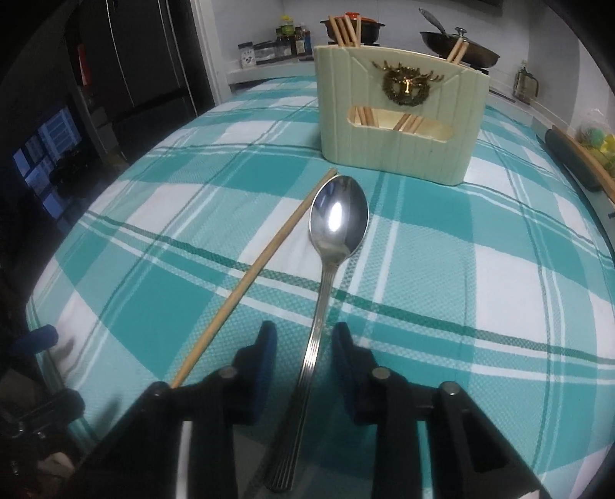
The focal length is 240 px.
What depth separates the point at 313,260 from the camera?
0.514 feet

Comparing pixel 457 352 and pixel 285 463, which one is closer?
pixel 285 463

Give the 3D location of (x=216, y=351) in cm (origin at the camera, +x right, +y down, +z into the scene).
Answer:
(-5.1, 5.1, 12.7)

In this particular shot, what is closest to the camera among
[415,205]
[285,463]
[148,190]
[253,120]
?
[285,463]

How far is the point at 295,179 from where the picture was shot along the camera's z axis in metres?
0.219

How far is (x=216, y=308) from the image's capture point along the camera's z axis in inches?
5.67

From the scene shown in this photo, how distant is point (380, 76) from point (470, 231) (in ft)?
0.487

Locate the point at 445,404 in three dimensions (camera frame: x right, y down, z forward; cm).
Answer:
(4.8, 4.7, 5.8)

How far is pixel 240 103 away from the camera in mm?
451

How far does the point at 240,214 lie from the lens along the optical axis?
0.642 feet

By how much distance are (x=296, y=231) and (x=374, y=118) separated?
0.423 feet

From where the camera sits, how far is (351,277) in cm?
14.7

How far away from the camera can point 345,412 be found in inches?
4.00

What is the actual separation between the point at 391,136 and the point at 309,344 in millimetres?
187

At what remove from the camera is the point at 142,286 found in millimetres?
160

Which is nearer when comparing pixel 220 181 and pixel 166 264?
pixel 166 264

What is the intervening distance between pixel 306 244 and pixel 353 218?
38 mm
